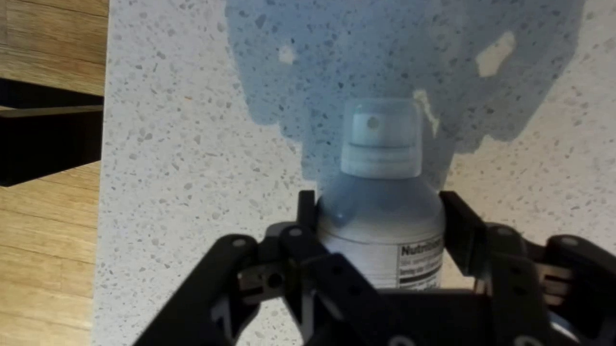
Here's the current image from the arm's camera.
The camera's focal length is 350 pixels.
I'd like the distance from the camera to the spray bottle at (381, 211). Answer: Around 0.137 metres
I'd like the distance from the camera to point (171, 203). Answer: Around 0.196 metres
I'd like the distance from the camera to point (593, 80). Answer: Around 0.168 metres
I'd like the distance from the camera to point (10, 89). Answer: Around 1.144 metres
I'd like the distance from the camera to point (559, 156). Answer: Around 0.177 metres
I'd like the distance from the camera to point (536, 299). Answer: Around 0.084 metres
